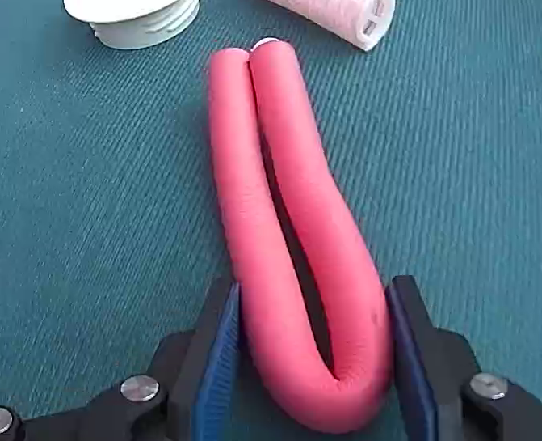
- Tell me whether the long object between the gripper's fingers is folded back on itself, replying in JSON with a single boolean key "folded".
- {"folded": true}
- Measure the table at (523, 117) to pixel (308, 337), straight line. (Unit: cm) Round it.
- Somewhere around 11 cm.
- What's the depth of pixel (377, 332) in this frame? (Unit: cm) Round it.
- 11 cm from the camera.
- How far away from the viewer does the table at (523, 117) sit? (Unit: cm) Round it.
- Roughly 16 cm.
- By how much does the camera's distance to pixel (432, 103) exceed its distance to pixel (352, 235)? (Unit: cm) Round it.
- 4 cm behind.
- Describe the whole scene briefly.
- A bent pink rod, folded into a narrow U shape, sits between two dark gripper fingers over a teal surface. At the top edge, a white round object with a ridged side and a light pink cylinder are partly in view.
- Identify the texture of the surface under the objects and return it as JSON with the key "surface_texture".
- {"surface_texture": "fine parallel ribs"}
